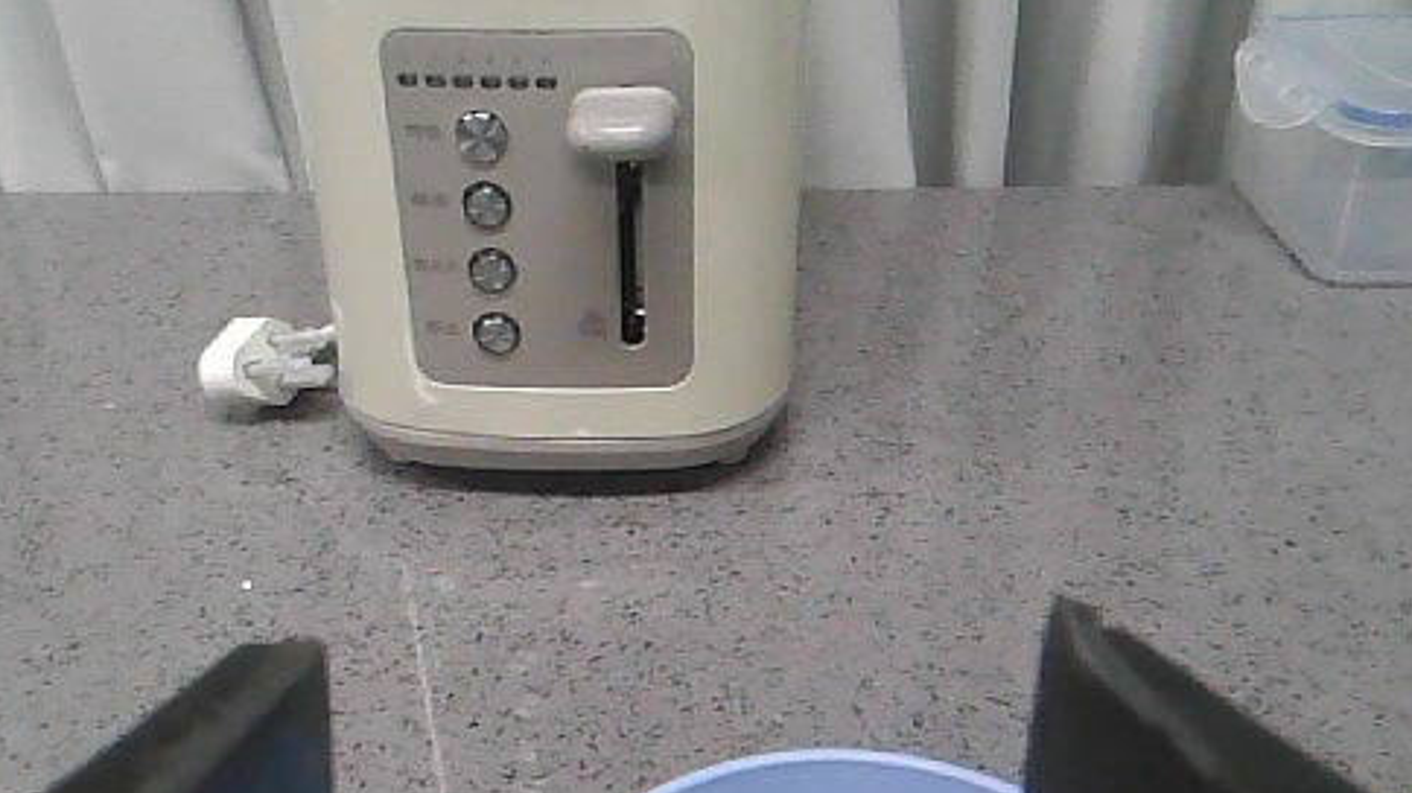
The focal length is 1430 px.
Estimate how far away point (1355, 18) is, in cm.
63.2
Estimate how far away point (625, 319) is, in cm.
42.0
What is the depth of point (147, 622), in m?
0.410
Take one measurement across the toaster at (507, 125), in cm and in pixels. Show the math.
True span: about 14.0 cm
Edge pixels: (304, 125), (797, 125)
Span in the image = 797 - 304 = 493 px
